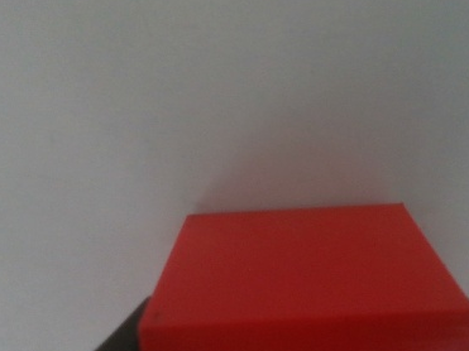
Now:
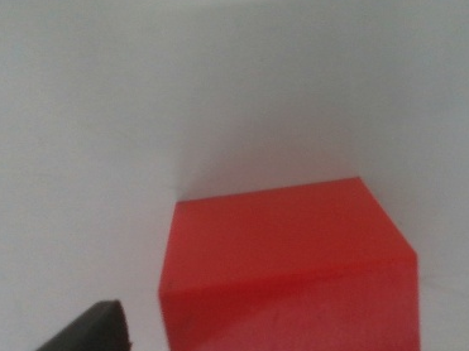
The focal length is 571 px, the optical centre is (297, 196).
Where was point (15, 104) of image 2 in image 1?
[28, 94]
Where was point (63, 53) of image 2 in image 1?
[88, 42]
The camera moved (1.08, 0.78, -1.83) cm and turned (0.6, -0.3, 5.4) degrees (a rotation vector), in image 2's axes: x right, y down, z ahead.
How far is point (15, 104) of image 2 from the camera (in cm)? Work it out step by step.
In image 1: (28, 94)
Lens distortion: small
With the camera's turn undone = (28, 94) rotated by (-0.6, 0.3, -5.4) degrees = (24, 126)
Disparity in y = 126 - 104 = 22 px
Pixels from centre = 126 - 196 = -70 px
Depth = (focal length × move down - pixels from centre × move ahead) / disparity = (571 × 0.78 - (-70) × (-1.83)) / 22 = (445.38 - 128.1) / 22 = 317.28 / 22 = 14.4 cm
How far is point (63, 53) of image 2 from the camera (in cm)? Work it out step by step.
In image 1: (88, 42)
Lens distortion: small
With the camera's turn undone = (88, 42) rotated by (-0.6, 0.3, -5.4) degrees = (79, 69)
Disparity in x = 79 - 63 = 16 px
Pixels from centre = 79 - 297 = -218 px
Depth = (focal length × move right - pixels from centre × move ahead) / disparity = (571 × 1.08 - (-218) × (-1.83)) / 16 = (616.68 - 398.94) / 16 = 217.74 / 16 = 13.6 cm
